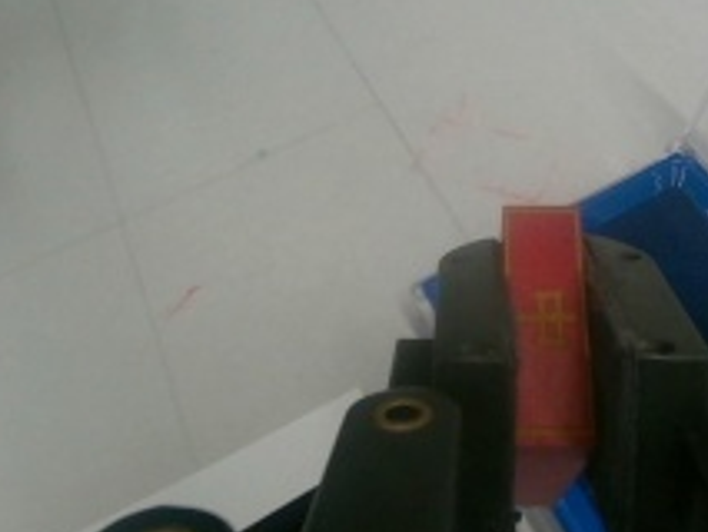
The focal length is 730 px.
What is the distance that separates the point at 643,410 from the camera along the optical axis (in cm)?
7.1

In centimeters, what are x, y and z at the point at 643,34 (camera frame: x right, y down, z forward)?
(9.9, -8.0, 23.5)

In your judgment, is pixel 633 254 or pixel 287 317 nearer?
pixel 633 254

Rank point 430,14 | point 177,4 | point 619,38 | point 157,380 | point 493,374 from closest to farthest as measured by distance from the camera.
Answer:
point 493,374
point 157,380
point 619,38
point 430,14
point 177,4

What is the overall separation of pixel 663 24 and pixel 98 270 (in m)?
0.202

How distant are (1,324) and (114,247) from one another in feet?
0.125

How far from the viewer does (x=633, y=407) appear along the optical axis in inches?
2.81

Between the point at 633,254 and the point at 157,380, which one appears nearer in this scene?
the point at 633,254

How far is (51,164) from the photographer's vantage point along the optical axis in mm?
267

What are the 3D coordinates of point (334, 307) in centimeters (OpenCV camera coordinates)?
(-0.5, 1.2, 20.8)

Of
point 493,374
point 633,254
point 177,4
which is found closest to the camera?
point 493,374

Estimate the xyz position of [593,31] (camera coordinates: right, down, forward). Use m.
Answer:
(0.083, -0.082, 0.241)

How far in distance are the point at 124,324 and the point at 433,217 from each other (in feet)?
0.311

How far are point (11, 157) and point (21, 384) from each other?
0.091m

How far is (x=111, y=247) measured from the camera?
0.240 meters

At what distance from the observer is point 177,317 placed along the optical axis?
0.220 m

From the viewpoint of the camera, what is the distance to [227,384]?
0.670ft

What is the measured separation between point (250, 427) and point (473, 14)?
0.537 ft

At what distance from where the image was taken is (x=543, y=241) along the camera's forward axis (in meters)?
0.101

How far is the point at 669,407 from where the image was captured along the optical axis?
70mm

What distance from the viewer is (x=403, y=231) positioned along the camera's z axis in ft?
0.709

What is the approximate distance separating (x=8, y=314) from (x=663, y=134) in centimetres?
20.6

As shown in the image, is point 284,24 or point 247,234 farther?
point 284,24
